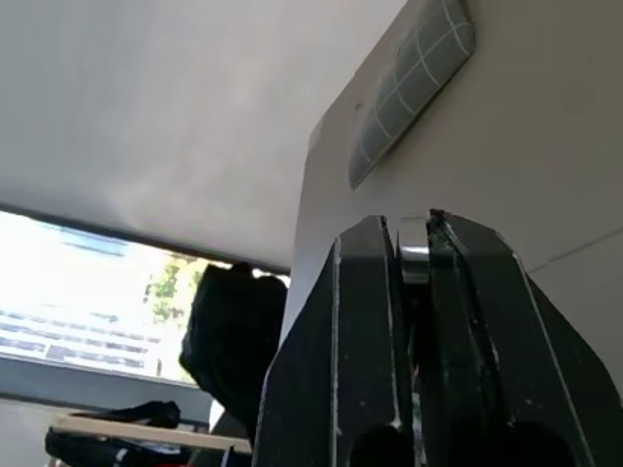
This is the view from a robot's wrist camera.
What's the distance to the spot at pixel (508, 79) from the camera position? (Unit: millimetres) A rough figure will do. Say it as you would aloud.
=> Four hundred twenty-seven millimetres.
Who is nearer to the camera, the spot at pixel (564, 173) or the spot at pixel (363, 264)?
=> The spot at pixel (363, 264).
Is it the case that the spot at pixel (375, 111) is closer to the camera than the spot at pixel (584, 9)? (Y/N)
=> N.
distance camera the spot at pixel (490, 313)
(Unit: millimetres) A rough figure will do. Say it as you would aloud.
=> Sixty-six millimetres.
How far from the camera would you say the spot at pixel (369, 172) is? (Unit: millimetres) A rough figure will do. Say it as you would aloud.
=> Six hundred thirty-two millimetres.
